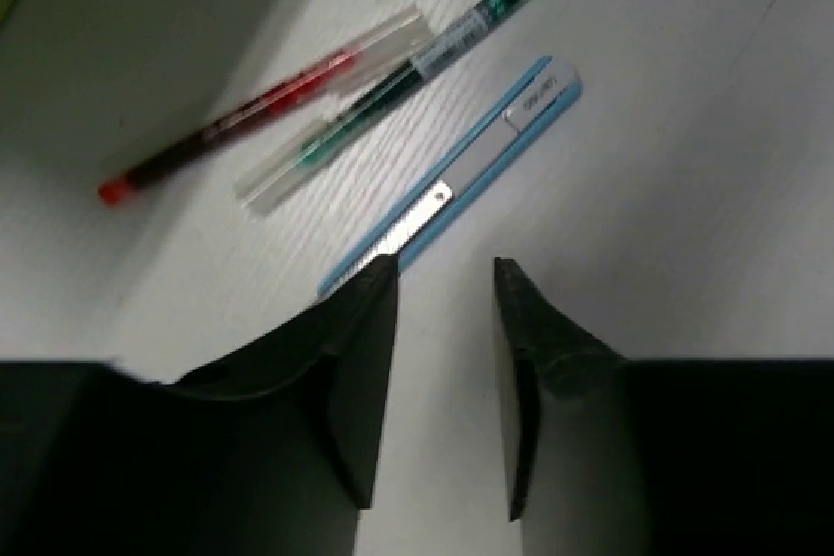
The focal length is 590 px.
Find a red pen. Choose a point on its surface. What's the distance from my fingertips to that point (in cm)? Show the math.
Where the fingertips would meet: at (443, 270), depth ≈ 14.9 cm
Red pen: at (391, 42), depth ≈ 21.7 cm
Forward = object depth - fingertip depth = 21.7 - 14.9 = 6.8 cm
Right of the fingertips ≈ -2.2 cm
Down from the fingertips ≈ -7.7 cm
Total distance = sqrt(forward^2 + right^2 + down^2) = sqrt(6.8^2 + (-2.2)^2 + (-7.7)^2) = 10.5 cm
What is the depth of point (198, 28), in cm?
22.5
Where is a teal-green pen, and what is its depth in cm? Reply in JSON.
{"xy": [312, 153], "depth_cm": 22.2}
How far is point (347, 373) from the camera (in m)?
0.085
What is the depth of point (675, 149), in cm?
21.4
